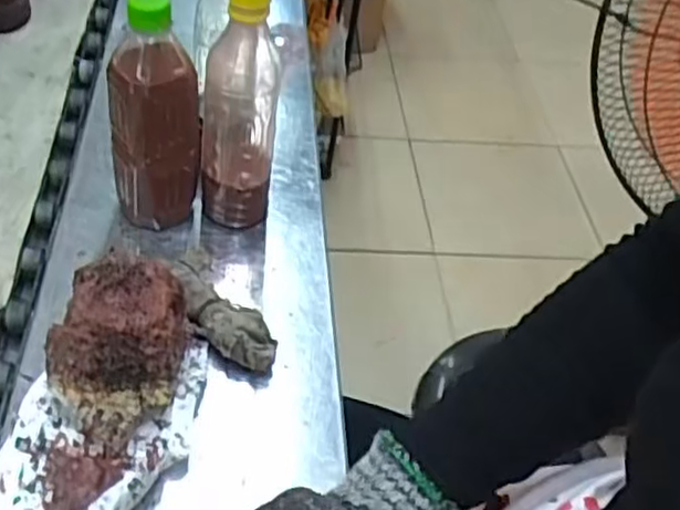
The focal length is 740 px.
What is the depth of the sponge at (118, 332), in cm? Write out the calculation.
Edge pixels: (47, 334), (190, 334)
True size: about 9.5 cm
Size in pixels = 190 - 47 = 143 px
Depth = focal length * true size / size in pixels = 740 * 9.5 / 143 = 49.2 cm
